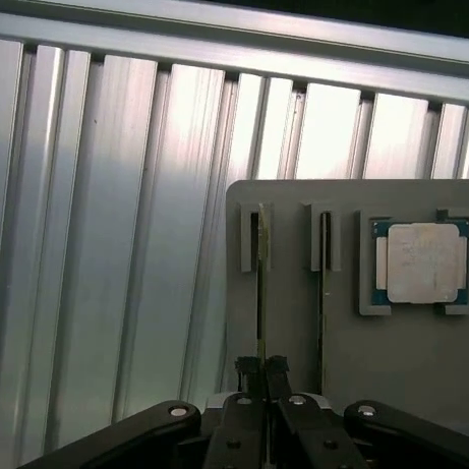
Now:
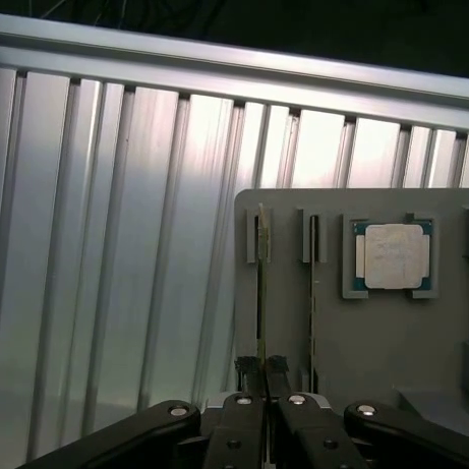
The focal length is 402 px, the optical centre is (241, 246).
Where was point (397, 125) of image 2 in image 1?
[424, 102]
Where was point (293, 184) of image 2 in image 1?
[298, 174]
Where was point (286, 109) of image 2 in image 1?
[289, 82]
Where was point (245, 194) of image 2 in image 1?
[239, 186]
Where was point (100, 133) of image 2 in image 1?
[61, 112]
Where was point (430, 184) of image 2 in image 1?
[465, 174]
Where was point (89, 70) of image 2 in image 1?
[47, 34]
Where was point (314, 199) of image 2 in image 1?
[325, 193]
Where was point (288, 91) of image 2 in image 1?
[292, 60]
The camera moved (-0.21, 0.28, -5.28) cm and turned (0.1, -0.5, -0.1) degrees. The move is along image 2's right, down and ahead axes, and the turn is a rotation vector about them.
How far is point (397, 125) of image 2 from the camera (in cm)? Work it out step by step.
Same point in image 1: (424, 102)
Lens distortion: small
Without the rotation = (424, 102) rotated by (-0.1, 0.5, 0.1) degrees = (428, 103)
Shift in x = 428 - 397 = 31 px
Pixels from centre = 428 - 241 = 187 px
Depth = (focal length * move right - pixels from centre * move ahead) / shift = (402 * (-0.21) - 187 * (-5.28)) / 31 = (-84.42 - (-987.36)) / 31 = 902.94 / 31 = 29.1 cm
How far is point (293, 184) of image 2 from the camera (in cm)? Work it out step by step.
Same point in image 1: (298, 174)
Lens distortion: small
Without the rotation = (298, 174) rotated by (-0.1, 0.5, 0.1) degrees = (302, 175)
Shift in x = 302 - 293 = 9 px, too small to triangulate
Depth: about 28.8 cm
